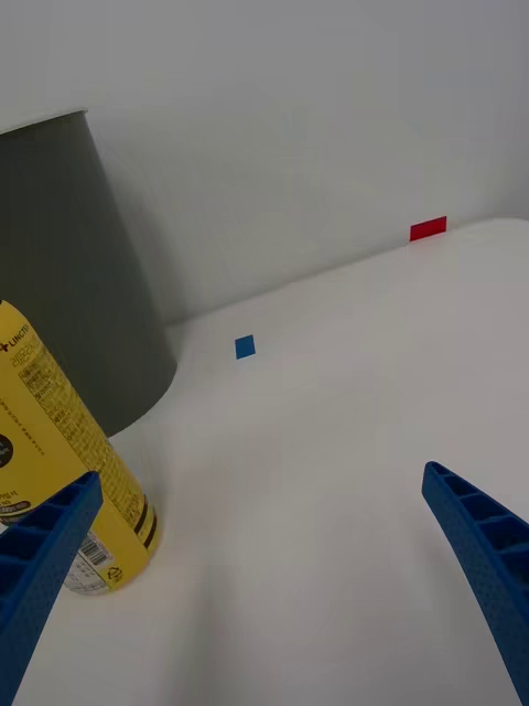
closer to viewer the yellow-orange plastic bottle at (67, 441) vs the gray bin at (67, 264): The yellow-orange plastic bottle
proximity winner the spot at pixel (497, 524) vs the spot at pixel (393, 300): The spot at pixel (497, 524)
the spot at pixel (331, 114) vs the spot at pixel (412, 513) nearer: The spot at pixel (412, 513)
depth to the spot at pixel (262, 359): 399 millimetres
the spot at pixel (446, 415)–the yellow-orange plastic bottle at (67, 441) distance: 224 millimetres
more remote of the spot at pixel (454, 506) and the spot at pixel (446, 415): The spot at pixel (446, 415)
